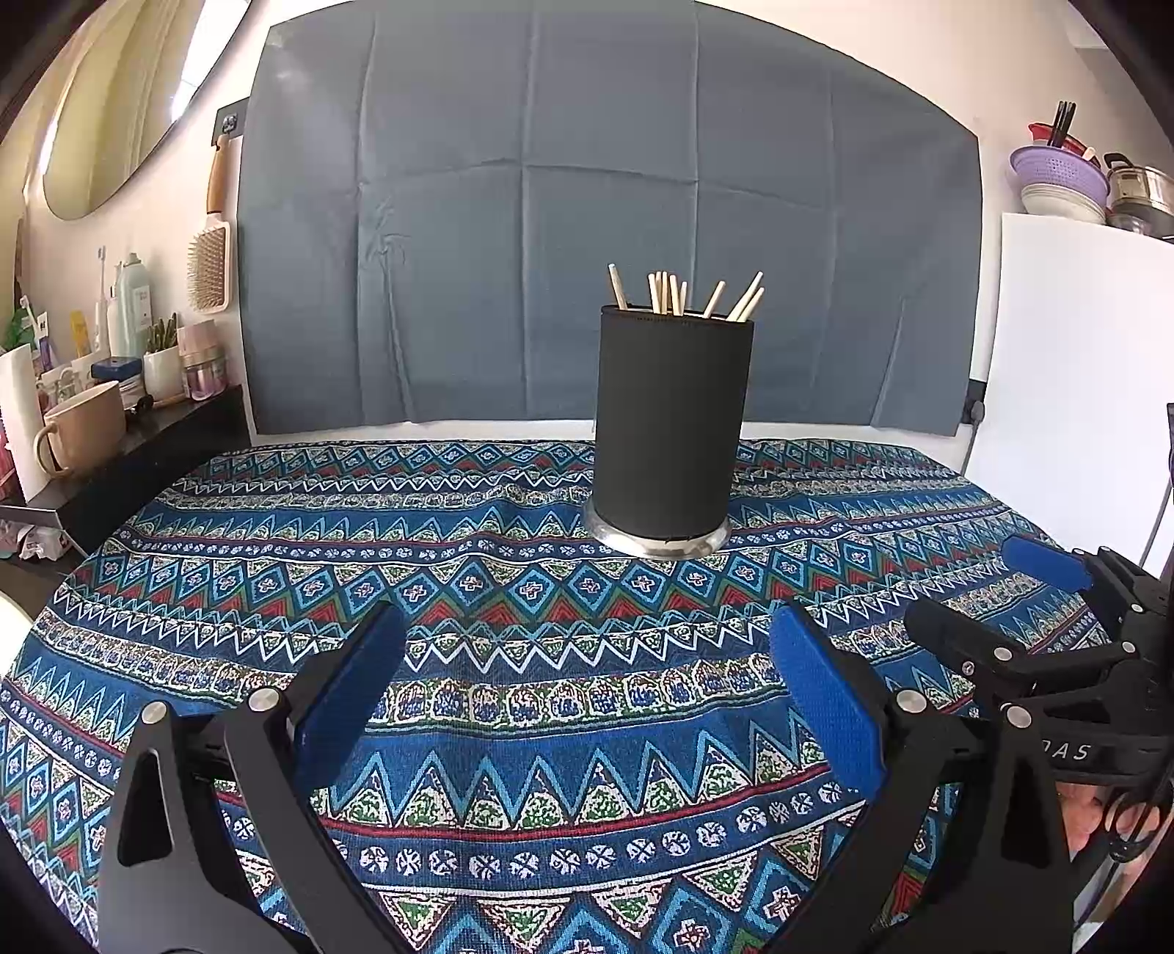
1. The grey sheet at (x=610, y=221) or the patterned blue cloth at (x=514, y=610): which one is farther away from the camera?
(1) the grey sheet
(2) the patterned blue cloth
1
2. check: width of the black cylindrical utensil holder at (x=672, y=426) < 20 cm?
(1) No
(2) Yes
2
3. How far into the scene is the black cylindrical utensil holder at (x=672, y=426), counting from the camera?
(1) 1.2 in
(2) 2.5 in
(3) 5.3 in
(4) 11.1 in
4
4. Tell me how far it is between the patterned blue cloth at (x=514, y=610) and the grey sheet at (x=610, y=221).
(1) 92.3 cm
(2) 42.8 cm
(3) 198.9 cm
2
